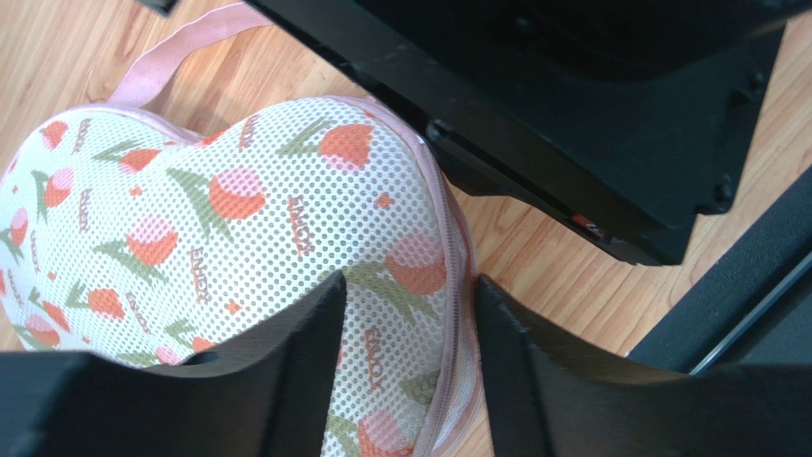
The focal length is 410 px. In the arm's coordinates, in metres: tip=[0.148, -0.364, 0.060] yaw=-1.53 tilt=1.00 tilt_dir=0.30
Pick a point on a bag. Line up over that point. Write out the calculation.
Bag: at (176, 230)
Spot straight below the gripper: (409, 285)
Error right in the picture ≈ -0.099 m
Error up in the picture ≈ 0.020 m
Picture right, in the arm's axes = (cos(yaw), sin(yaw)) = (cos(-1.53), sin(-1.53)) = (0.041, -0.999)
Picture up, in the arm's axes = (-sin(yaw), cos(yaw)) = (0.999, 0.041)
Move = error right × picture right + error up × picture up = -0.099 × (0.041, -0.999) + 0.020 × (0.999, 0.041) = (0.016, 0.100) m
New position = tip + move = (0.148, -0.364) + (0.016, 0.100) = (0.164, -0.264) m
Length of the move = √(0.016² + 0.100²) = 0.101 m
Already lined up (within 0.02 m)? 0.101 ≥ 0.02, so no
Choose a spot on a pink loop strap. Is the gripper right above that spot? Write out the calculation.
Pink loop strap: at (148, 65)
Spot straight below the gripper: (409, 285)
Error right in the picture ≈ -0.207 m
Error up in the picture ≈ 0.138 m
Picture right, in the arm's axes = (cos(yaw), sin(yaw)) = (cos(-1.53), sin(-1.53)) = (0.041, -0.999)
Picture up, in the arm's axes = (-sin(yaw), cos(yaw)) = (0.999, 0.041)
Move = error right × picture right + error up × picture up = -0.207 × (0.041, -0.999) + 0.138 × (0.999, 0.041) = (0.129, 0.212) m
New position = tip + move = (0.148, -0.364) + (0.129, 0.212) = (0.277, -0.152) m
Length of the move = √(0.129² + 0.212²) = 0.248 m
Lined up (within 0.02 m)? 0.248 ≥ 0.02, so no
